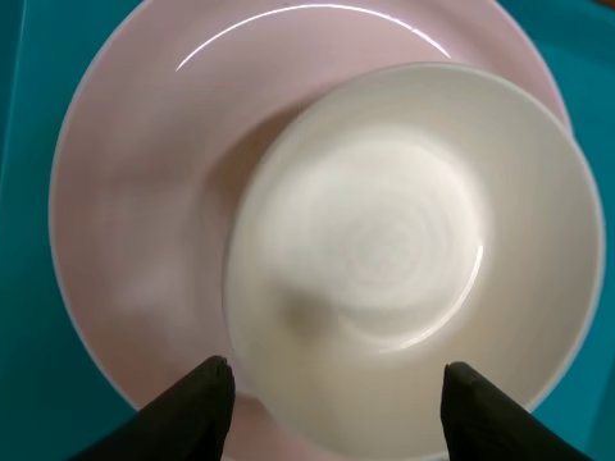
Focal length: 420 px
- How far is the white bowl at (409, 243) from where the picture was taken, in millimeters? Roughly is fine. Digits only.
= 169
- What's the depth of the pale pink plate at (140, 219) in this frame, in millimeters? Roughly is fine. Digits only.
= 150
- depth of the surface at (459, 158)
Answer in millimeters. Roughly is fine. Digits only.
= 166
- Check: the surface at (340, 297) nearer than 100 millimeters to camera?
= No.
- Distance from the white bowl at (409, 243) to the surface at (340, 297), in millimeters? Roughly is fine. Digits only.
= 36
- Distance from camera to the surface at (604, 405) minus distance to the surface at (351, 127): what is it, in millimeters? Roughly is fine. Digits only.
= 43
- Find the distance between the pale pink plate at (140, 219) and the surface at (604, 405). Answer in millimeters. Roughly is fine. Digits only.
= 234
